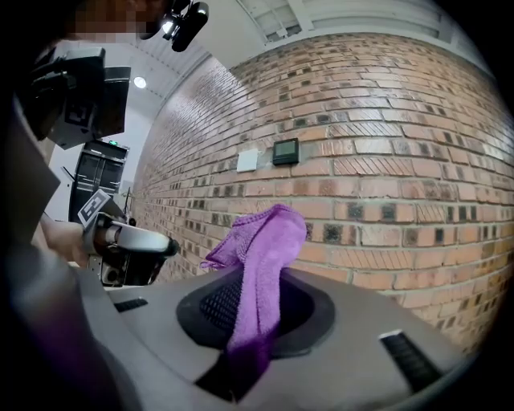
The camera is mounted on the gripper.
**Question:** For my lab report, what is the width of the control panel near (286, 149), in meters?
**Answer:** 0.089

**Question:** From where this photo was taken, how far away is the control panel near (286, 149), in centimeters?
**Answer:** 37.8

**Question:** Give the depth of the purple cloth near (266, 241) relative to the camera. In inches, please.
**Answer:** 3.7

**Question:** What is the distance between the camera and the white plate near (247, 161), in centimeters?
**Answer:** 46.3

